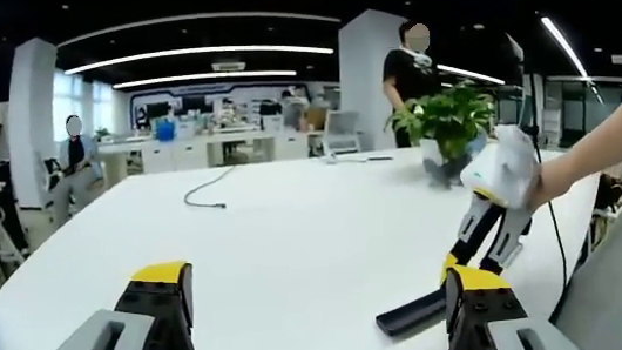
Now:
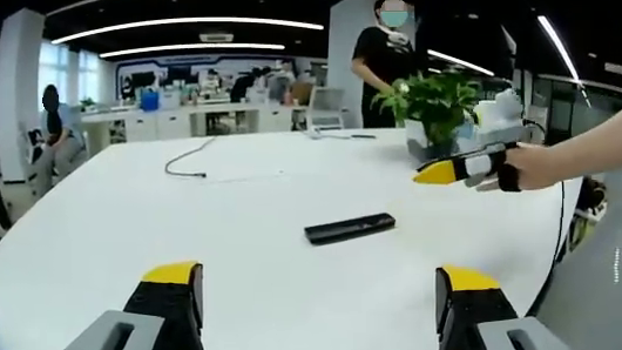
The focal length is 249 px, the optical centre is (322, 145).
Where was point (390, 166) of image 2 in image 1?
[407, 186]
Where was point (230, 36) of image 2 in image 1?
[242, 65]
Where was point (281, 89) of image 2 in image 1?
[295, 116]
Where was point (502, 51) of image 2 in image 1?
[510, 58]
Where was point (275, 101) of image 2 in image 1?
[290, 128]
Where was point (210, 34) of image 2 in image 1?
[222, 63]
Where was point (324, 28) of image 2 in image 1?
[334, 52]
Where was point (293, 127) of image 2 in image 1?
[310, 153]
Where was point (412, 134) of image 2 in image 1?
[427, 153]
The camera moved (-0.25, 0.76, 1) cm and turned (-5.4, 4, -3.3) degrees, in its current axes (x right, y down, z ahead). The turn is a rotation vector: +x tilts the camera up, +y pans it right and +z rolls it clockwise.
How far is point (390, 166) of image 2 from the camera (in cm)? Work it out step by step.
Match in image 1: (407, 186)
Lens distortion: small
With the camera's turn undone = (407, 186) rotated by (5.4, -4, 3.3) degrees = (385, 166)
Disparity in x = 385 - 390 = -5 px, too small to triangulate
Depth by eye: about 73.2 cm
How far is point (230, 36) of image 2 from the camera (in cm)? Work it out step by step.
Match in image 1: (242, 65)
Lens distortion: too large to triangulate
Depth by eye: about 473.5 cm
